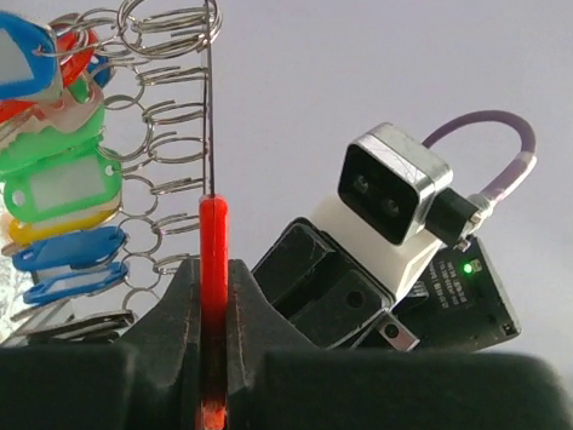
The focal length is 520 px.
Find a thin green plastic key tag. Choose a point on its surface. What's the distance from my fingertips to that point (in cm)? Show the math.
Where the fingertips would meet: pixel (218, 262), depth: about 14.9 cm
Thin green plastic key tag: pixel (70, 182), depth: about 19.1 cm
Ahead = object depth - fingertip depth = 19.1 - 14.9 = 4.2 cm
Right of the fingertips: about -5.5 cm
Down from the fingertips: about -2.4 cm
Total distance = sqrt(ahead^2 + right^2 + down^2) = sqrt(4.2^2 + (-5.5)^2 + (-2.4)^2) = 7.3 cm
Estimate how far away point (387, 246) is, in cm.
25.6
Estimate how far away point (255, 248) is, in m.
0.764
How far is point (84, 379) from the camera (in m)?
0.034
